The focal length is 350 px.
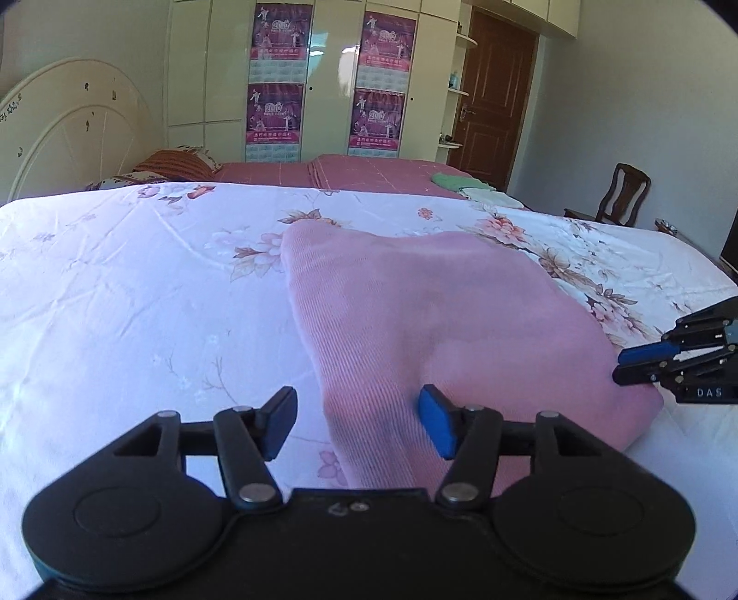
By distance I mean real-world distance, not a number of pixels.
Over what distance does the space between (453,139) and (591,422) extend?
3192 mm

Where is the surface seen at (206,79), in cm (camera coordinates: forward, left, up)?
(169.6, 99.9, 153.3)

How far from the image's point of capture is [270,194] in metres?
0.443

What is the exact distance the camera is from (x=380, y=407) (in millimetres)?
156

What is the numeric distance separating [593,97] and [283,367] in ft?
10.829

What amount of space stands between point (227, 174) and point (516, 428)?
178.9cm

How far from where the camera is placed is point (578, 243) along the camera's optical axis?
1.600ft

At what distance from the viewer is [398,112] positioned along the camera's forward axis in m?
2.189

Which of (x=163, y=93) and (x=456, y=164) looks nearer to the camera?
(x=163, y=93)

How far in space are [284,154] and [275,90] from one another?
47.5cm

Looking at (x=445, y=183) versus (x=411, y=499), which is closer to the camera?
(x=411, y=499)

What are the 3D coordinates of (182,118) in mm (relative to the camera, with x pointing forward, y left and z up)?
(1804, 1182, 1307)

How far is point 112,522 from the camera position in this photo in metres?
0.044

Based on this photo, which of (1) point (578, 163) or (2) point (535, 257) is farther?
(1) point (578, 163)

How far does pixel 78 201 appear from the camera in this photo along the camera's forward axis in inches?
13.78

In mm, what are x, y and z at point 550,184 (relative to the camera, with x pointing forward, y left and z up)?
(2782, -1828, 1250)

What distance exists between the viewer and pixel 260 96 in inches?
74.26

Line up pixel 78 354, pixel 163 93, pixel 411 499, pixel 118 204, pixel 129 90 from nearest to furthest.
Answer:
1. pixel 411 499
2. pixel 78 354
3. pixel 118 204
4. pixel 129 90
5. pixel 163 93

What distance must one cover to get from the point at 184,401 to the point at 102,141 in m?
1.418

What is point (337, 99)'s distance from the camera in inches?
80.12

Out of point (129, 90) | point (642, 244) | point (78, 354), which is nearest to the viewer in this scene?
point (78, 354)

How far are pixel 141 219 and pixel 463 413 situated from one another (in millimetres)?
403

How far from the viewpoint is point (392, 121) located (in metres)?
2.220
